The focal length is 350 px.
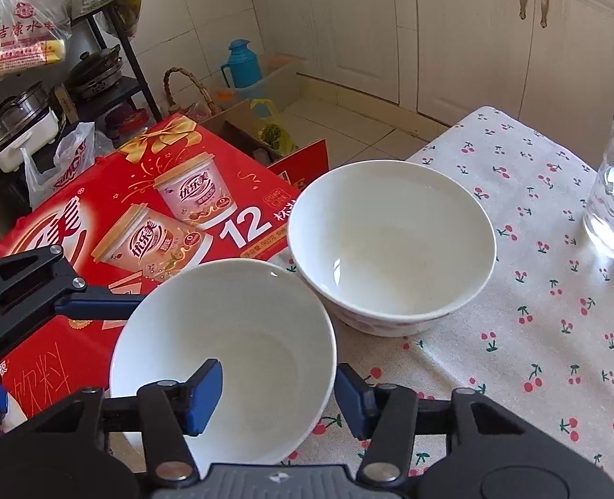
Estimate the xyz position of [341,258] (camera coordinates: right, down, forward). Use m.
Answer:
(0.022, 0.006, 0.227)

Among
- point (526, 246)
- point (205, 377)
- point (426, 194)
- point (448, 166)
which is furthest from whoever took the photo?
point (448, 166)

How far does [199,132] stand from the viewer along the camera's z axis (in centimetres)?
42.2

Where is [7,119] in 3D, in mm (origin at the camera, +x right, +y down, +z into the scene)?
(-838, -410, 683)

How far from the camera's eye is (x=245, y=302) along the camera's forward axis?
0.17 m

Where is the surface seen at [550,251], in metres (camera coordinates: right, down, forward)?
(0.187, -0.004, 0.222)

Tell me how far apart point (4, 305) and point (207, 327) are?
0.11 metres

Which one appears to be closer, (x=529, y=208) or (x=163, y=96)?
(x=529, y=208)

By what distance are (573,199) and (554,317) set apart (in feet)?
0.45

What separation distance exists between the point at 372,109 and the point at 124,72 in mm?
980

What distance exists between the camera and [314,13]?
118.3cm

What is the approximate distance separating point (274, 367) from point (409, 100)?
4.122 ft

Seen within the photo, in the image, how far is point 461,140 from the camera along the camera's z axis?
1.023ft

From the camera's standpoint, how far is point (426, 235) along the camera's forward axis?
0.696 ft

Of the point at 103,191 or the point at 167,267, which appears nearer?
the point at 167,267

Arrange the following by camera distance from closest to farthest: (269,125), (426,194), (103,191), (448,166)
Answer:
(426,194) < (448,166) < (103,191) < (269,125)

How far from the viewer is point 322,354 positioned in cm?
13.9

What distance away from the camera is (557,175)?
27.0cm

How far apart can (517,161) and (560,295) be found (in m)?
0.14

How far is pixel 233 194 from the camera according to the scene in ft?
1.10

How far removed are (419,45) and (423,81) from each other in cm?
13.7

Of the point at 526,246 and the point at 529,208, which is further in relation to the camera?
the point at 529,208

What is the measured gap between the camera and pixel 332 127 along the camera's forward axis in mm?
1377
